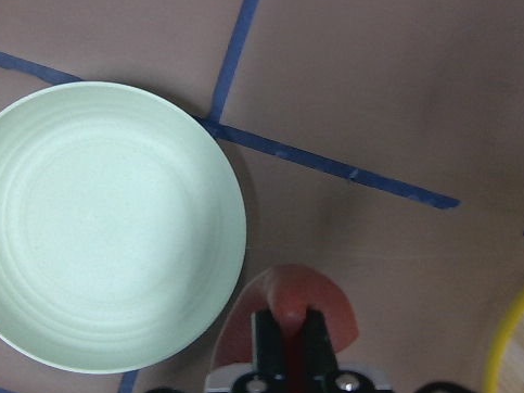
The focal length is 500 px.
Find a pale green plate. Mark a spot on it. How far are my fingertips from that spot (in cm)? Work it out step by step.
Where the fingertips would meet: at (287, 346), depth ≈ 16.0 cm
Pale green plate: at (97, 213), depth ≈ 37.6 cm
Forward = object depth - fingertip depth = 37.6 - 16.0 = 21.6 cm
Right of the fingertips ≈ -12.5 cm
Down from the fingertips ≈ -2.2 cm
Total distance = √(forward² + right² + down²) = √(21.6² + (-12.5)² + (-2.2)²) = 25.1 cm
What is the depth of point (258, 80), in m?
0.371
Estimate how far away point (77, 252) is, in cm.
38.0
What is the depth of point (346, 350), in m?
0.391
